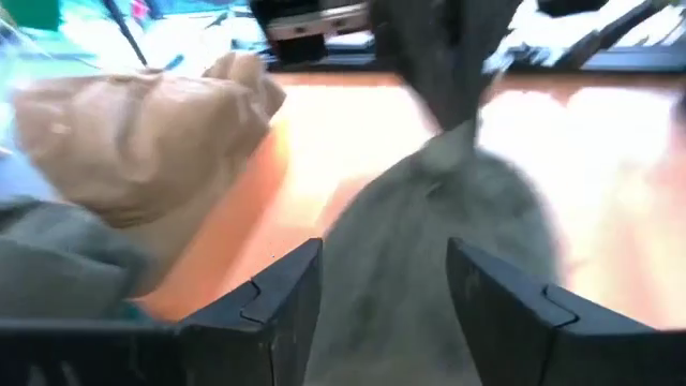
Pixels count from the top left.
Query: Is the separation between the point at (154, 298) and the camera under 20 cm? Yes or no?
Result: no
Query: Which is further off, the point at (624, 223) or the point at (355, 110)? Answer in a sentence.
Result: The point at (355, 110) is farther.
Query: Which one is farther, camera-wise: the point at (224, 183) or the point at (419, 139)? Tell me briefly.
Result: The point at (419, 139), by depth.
Query: Give me the depth of the point at (108, 189). Tell me briefly.
Result: About 26.9 cm.
Query: How far is the point at (657, 300) from where the picture was taken? Answer in a sentence.
Result: The camera is 25.1 cm from the point at (657, 300).
